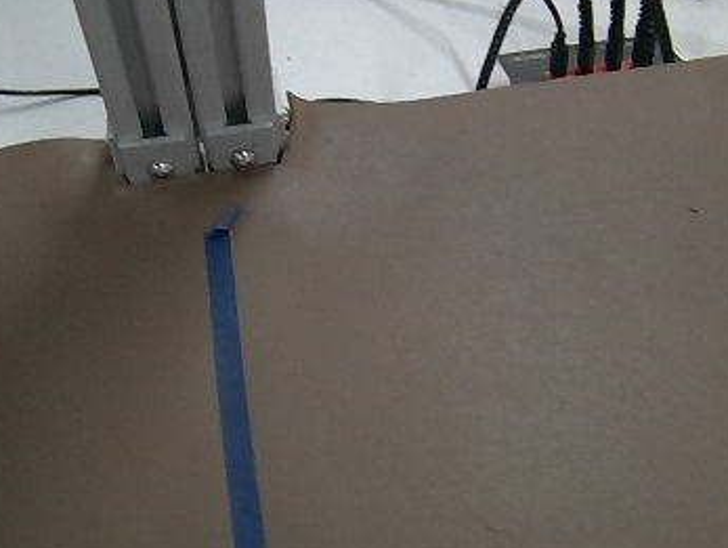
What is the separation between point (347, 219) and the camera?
383mm

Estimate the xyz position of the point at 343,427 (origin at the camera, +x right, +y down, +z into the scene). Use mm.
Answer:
(-7, 53, 331)

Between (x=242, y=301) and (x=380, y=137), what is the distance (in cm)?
9.6

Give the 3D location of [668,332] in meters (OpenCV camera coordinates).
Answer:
(0.110, 0.021, 0.353)

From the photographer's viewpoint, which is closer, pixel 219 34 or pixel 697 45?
pixel 219 34

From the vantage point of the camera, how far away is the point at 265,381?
0.342 meters

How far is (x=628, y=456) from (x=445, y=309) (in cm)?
8.3

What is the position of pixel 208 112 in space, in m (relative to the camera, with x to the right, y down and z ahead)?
(-0.058, -0.060, 0.368)

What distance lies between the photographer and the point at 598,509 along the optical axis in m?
0.314

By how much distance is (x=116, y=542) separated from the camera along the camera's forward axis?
1.008ft

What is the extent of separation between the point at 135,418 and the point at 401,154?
6.05 inches

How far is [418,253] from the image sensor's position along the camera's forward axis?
1.227ft

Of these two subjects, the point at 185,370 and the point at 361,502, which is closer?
the point at 361,502

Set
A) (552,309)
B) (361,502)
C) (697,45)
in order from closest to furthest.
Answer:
1. (361,502)
2. (552,309)
3. (697,45)

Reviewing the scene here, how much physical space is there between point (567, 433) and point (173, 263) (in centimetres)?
16.0

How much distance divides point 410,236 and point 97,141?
136 mm

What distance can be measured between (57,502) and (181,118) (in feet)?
0.483

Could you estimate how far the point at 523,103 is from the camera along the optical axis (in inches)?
16.48

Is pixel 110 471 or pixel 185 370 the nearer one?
pixel 110 471

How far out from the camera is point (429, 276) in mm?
368

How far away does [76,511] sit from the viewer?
31.4 cm

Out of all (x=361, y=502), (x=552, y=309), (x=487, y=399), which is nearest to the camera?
(x=361, y=502)

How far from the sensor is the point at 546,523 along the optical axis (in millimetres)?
311
